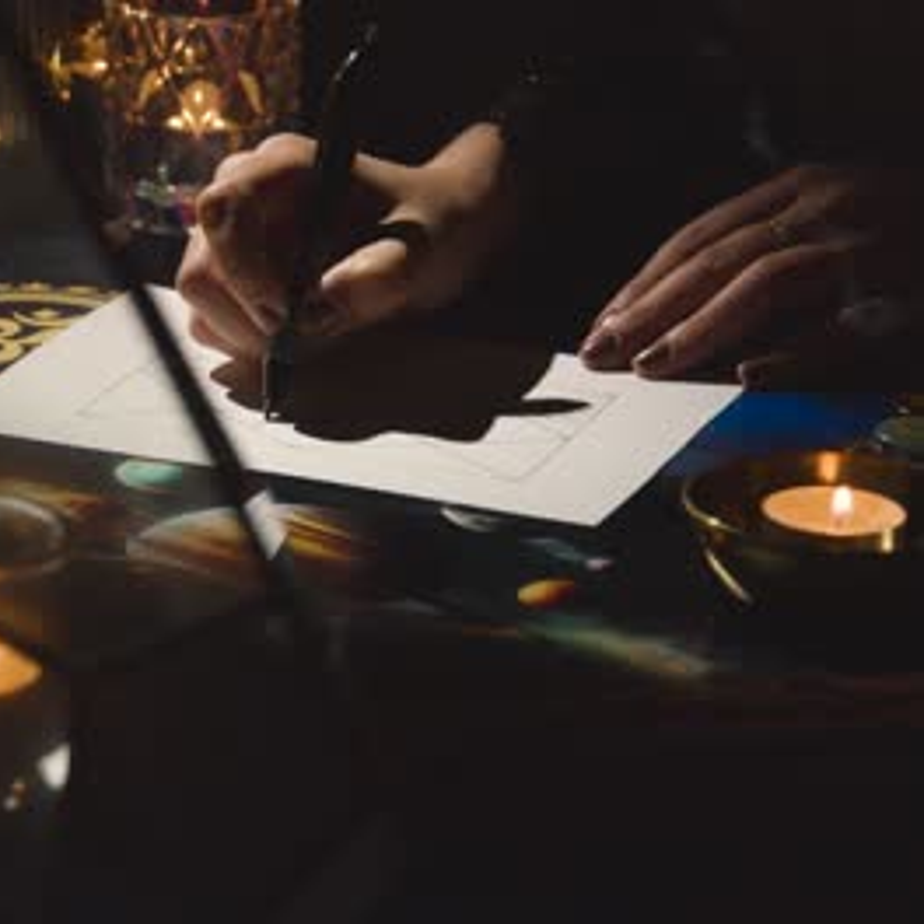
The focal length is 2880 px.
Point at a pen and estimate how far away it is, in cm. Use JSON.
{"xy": [320, 211], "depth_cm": 109.9}
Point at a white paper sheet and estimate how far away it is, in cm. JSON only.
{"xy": [470, 474], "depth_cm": 100.9}
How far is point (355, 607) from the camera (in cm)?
91.8
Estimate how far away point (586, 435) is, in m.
1.046
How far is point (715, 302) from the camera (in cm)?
113.1
